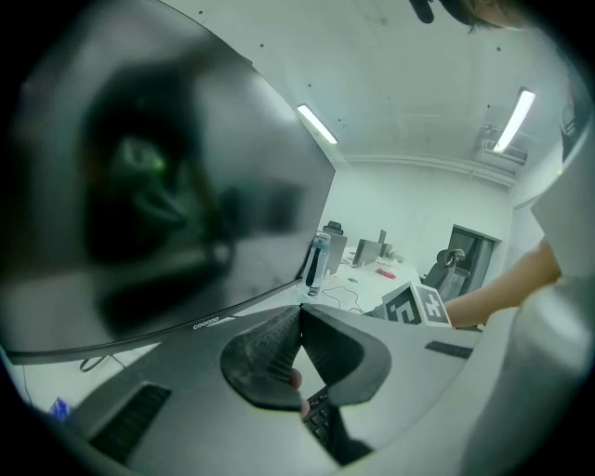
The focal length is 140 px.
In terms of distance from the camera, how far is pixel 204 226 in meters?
0.144

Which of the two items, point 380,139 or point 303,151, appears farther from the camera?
point 380,139

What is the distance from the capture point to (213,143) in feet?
0.382

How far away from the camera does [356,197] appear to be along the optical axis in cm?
327.5

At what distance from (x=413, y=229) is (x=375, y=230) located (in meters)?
0.837

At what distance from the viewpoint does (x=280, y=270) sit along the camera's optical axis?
1.085ft

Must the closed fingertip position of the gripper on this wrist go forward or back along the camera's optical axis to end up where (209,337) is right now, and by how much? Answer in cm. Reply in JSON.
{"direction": "back", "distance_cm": 6.2}

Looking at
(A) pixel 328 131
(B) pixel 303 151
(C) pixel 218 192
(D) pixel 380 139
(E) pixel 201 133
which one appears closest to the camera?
(E) pixel 201 133

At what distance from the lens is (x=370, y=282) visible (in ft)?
2.925

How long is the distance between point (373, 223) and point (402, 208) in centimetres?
72.6

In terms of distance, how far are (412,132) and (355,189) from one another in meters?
1.858

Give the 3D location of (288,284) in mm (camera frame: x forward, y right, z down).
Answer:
(392, -29, 136)

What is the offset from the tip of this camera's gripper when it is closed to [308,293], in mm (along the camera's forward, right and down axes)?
(359, 25, 143)

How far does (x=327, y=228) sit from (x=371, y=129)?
8.368 feet

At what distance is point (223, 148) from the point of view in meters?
0.128

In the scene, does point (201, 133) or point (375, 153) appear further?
point (375, 153)

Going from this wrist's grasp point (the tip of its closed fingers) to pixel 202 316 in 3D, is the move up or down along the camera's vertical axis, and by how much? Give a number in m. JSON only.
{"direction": "down", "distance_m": 0.068}

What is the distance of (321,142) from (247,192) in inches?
163.76

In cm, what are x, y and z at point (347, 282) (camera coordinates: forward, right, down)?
(79.3, 28.8, 27.0)

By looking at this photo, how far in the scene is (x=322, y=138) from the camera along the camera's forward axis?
323.6cm

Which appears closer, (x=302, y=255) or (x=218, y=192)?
(x=218, y=192)

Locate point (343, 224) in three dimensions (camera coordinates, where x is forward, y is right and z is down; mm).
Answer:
(3482, 1136, -315)

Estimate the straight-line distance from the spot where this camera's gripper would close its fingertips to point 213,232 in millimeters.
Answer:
135

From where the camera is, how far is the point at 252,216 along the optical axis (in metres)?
0.202

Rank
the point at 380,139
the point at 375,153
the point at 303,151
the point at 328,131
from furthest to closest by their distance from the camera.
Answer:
the point at 375,153 → the point at 380,139 → the point at 328,131 → the point at 303,151

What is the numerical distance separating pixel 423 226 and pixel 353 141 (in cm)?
269.5

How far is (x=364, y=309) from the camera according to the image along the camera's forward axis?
0.534 m
